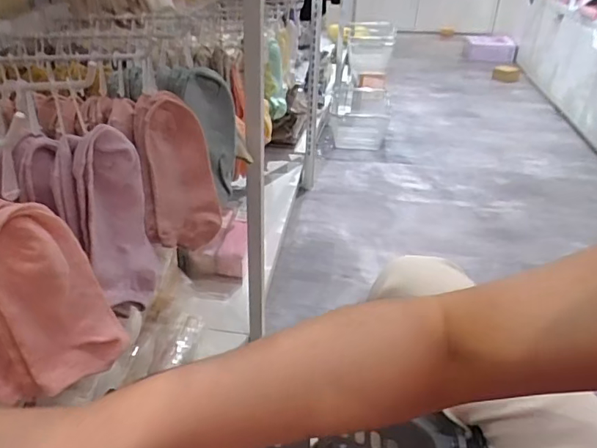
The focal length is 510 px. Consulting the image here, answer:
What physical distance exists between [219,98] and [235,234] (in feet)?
2.086

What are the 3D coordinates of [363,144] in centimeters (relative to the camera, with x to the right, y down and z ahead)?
(26.2, -32.6, 209.9)

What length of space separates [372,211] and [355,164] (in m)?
0.348

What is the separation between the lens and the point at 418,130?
2262 mm

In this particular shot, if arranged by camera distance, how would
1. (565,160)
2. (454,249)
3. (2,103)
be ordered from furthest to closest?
(565,160) → (454,249) → (2,103)

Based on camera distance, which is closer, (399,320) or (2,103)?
(399,320)

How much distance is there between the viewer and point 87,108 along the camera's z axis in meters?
0.495

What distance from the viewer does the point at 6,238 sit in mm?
313

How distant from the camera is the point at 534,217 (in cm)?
158.6

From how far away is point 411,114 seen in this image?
2386 mm

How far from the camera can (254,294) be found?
1074mm

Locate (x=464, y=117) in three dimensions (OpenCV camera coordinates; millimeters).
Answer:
(741, -477, 2341)

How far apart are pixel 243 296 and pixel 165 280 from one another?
0.838 ft

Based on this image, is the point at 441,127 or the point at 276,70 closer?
the point at 276,70

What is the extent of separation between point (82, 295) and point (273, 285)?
906 mm

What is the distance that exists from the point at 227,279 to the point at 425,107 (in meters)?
1.718

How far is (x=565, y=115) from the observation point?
89.26 inches

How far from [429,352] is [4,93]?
35.9cm

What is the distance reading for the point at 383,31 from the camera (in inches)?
101.52

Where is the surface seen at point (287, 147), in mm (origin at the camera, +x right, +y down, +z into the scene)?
(-37, -263, 1738)

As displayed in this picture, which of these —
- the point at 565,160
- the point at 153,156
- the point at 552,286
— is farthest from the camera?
the point at 565,160

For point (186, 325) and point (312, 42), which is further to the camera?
point (312, 42)

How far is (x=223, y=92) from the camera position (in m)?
0.594
